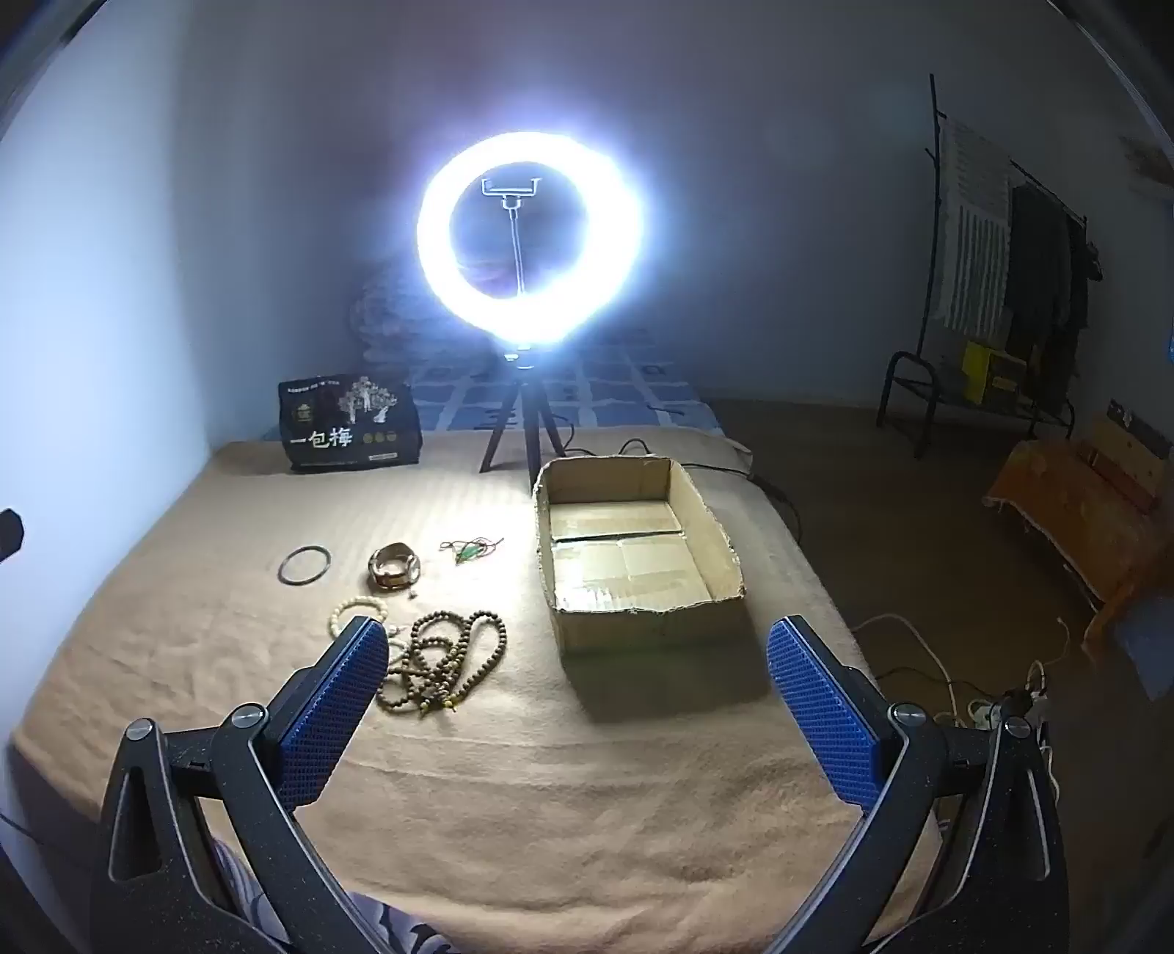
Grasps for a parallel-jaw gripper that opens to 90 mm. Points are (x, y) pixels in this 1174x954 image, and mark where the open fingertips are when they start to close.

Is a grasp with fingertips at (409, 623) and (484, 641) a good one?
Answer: Yes

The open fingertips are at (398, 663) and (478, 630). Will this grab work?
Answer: No

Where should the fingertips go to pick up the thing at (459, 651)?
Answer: [[398, 639], [481, 654]]

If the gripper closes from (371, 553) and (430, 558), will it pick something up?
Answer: Yes

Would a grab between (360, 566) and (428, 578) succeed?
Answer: Yes

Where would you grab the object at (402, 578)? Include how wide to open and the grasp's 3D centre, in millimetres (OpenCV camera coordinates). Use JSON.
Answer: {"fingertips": [[362, 578], [428, 558]], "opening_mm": 78, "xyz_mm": [-202, 89, 467]}

